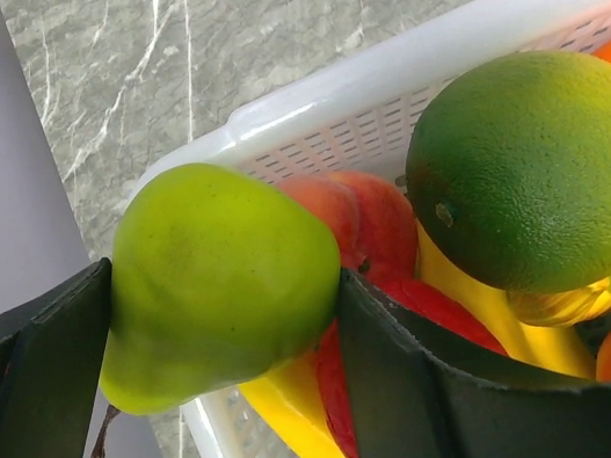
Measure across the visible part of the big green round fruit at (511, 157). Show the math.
Physical size ≈ 7.1 cm
Opposite edges: (511, 55), (511, 291)
Size in the image = 291 - 55 = 236 px
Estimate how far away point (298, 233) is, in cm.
12.9
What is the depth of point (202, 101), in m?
0.270
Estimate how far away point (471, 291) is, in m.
0.184
